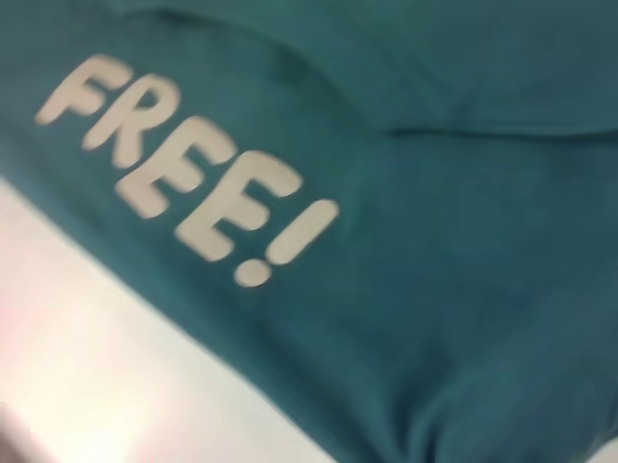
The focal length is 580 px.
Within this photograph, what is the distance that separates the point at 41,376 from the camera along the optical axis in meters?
0.307

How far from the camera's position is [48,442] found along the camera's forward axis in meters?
0.296

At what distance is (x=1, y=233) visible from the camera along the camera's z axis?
0.338 metres

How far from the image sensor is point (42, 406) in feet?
0.993

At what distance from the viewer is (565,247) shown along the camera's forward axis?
0.217 m

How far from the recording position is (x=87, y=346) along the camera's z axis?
0.298 meters

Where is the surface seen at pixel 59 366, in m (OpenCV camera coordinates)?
(-0.131, 0.069, 0.304)

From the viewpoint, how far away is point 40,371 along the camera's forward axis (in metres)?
0.308

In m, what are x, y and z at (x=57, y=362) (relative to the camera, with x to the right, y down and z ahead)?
(-0.133, 0.067, 0.305)

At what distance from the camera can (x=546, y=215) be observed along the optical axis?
0.724 ft

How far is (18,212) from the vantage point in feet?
1.102
